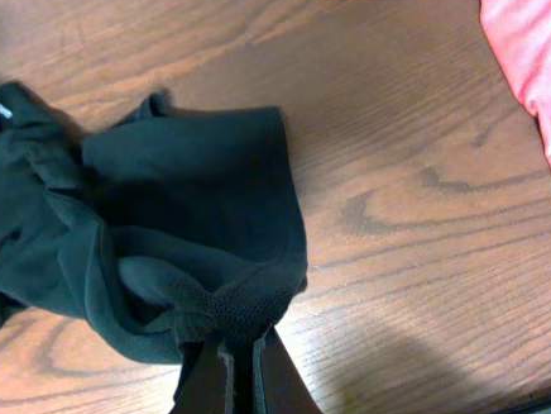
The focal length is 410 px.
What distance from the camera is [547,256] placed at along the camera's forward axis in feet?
1.19

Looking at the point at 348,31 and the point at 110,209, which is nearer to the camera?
the point at 110,209

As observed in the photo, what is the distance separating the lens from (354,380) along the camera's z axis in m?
0.36

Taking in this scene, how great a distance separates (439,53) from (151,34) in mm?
287

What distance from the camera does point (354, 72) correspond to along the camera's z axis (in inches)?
15.69

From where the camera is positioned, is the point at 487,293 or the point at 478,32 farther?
the point at 478,32

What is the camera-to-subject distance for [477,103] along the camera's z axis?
0.39 meters

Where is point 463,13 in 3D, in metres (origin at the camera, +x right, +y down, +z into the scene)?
(0.175, -0.182, 0.399)

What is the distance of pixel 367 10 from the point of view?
40.7cm

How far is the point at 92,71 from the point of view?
42.1cm

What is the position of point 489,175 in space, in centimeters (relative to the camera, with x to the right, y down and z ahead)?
(18.7, -2.8, 37.6)

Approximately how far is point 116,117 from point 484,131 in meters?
0.35

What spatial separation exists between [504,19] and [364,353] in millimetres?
327

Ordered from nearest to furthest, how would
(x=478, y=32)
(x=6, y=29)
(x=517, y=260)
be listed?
(x=517, y=260), (x=478, y=32), (x=6, y=29)

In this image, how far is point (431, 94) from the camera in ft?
1.28

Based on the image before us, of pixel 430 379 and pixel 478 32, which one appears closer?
pixel 430 379

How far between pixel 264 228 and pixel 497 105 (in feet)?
0.78

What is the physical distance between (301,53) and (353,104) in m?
0.07

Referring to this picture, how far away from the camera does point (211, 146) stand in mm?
379

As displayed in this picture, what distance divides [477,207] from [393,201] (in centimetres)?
7.0

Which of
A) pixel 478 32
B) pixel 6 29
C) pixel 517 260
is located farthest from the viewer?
pixel 6 29

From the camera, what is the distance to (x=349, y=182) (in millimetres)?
384

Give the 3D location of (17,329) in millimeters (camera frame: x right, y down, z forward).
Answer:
(-258, 123, 386)
